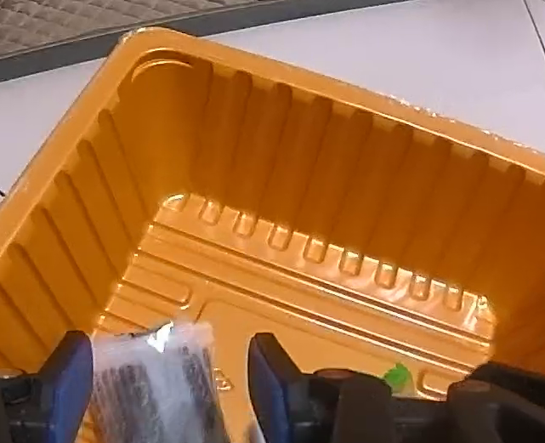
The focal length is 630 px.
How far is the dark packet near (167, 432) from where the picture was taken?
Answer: 19.5 centimetres
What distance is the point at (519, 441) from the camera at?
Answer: 8.5 centimetres
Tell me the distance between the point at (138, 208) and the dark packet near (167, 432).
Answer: 9.7 centimetres
